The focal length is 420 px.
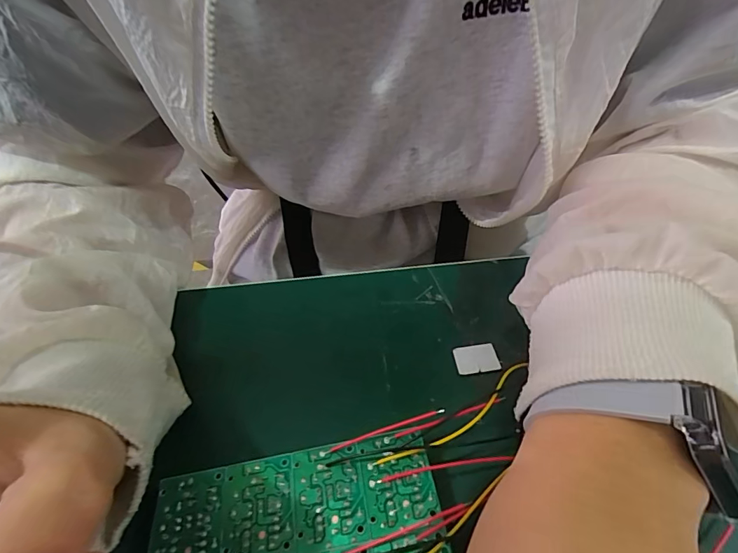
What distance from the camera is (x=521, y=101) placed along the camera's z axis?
232mm

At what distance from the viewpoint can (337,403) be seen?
0.195m

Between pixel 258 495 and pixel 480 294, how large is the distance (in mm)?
146

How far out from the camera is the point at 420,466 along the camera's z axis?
0.509 feet

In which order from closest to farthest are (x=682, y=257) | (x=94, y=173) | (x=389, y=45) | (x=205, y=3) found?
(x=682, y=257) → (x=205, y=3) → (x=389, y=45) → (x=94, y=173)

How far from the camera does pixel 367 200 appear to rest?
0.921ft

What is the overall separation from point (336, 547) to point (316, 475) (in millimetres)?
25

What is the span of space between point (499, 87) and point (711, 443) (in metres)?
0.198

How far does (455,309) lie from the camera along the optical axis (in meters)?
0.223

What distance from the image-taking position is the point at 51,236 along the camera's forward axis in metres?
0.211

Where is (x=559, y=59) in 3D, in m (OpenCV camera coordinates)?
(0.087, -0.099, 0.188)

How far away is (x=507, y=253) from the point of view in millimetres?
361

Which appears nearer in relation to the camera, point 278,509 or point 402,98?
point 278,509

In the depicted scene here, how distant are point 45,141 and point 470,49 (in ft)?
0.776

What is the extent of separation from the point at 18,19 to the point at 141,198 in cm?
10.3

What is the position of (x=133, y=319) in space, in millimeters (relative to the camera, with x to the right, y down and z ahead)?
(-101, 18, 177)

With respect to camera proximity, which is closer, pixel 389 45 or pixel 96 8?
pixel 96 8

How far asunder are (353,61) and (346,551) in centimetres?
23.6

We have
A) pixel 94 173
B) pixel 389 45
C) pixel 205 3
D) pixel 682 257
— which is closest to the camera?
pixel 682 257

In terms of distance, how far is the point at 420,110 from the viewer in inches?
9.51

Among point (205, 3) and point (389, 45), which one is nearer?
point (205, 3)

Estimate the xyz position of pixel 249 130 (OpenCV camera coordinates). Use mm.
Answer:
(-70, -85, 242)

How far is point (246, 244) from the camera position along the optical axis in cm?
38.1
